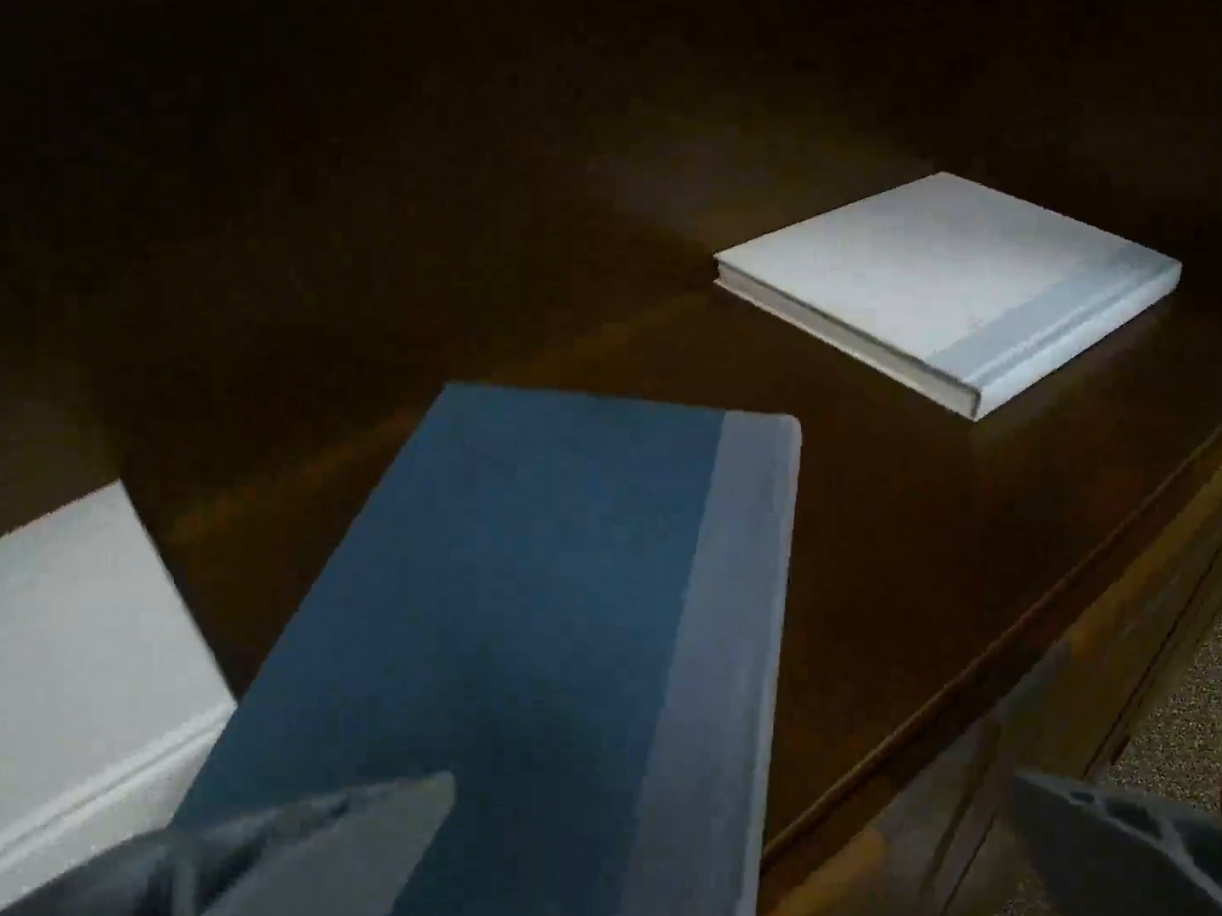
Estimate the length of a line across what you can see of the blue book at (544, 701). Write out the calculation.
Actual size ≈ 16.2 cm
Edge pixels: (260, 671), (771, 725)
Size in the image = √((771 − 260)² + (725 − 671)²) = 514 px
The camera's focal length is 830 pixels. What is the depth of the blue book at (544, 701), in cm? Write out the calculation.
Distance from the camera = focal length × actual size / size in the image = 830 × 16.2 / 514 = 26.2 cm
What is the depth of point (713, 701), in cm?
25.7
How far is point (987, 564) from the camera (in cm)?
34.6
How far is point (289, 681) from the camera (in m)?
0.253
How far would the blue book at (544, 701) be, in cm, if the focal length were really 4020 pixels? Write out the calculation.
Distance from the camera = focal length × actual size / size in the image = 4020 × 16.2 / 514 = 126.7 cm
